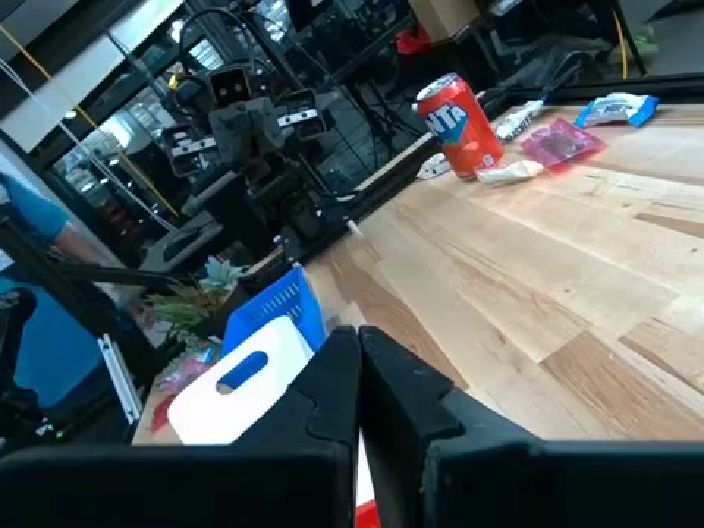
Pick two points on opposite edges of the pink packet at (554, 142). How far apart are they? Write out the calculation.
Physical span ≈ 6.9 cm
Endpoints: (525, 152), (587, 132)
Apparent span = √((587 - 525)² + (152 - 132)²) = 65 px
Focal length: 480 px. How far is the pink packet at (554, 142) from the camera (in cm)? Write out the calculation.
Distance = focal length × physical span / apparent span = 480 × 6.9 / 65 = 51.0 cm
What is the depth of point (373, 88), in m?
3.604
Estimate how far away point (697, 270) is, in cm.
29.1
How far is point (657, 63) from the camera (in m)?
2.561
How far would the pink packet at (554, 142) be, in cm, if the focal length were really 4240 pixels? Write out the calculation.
Distance = focal length × physical span / apparent span = 4240 × 6.9 / 65 = 450.1 cm
